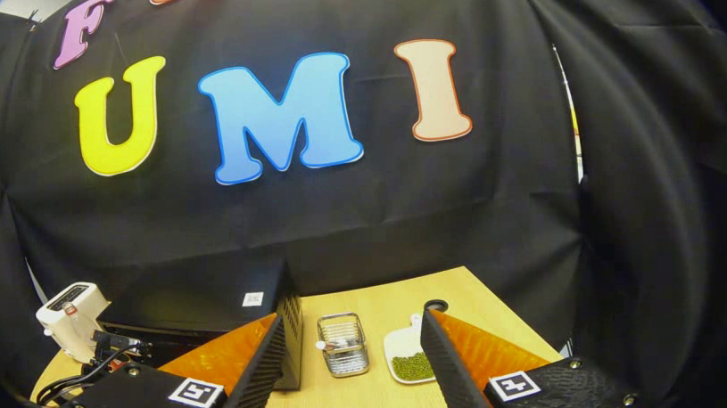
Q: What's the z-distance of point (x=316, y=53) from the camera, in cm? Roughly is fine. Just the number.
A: 56
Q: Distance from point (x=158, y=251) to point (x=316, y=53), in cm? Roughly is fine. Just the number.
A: 67
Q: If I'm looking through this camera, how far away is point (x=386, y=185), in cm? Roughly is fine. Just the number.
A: 65
